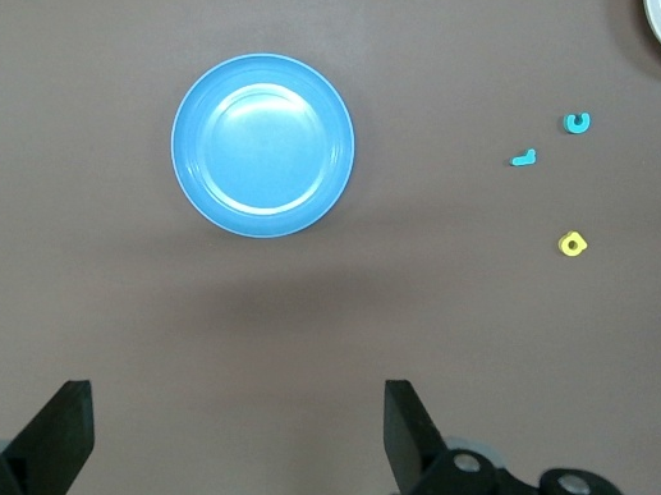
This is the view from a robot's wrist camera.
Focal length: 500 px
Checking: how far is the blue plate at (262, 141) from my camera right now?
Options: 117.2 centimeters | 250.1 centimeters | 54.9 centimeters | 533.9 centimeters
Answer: 54.9 centimeters
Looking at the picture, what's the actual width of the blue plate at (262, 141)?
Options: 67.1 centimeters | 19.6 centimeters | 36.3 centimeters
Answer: 19.6 centimeters
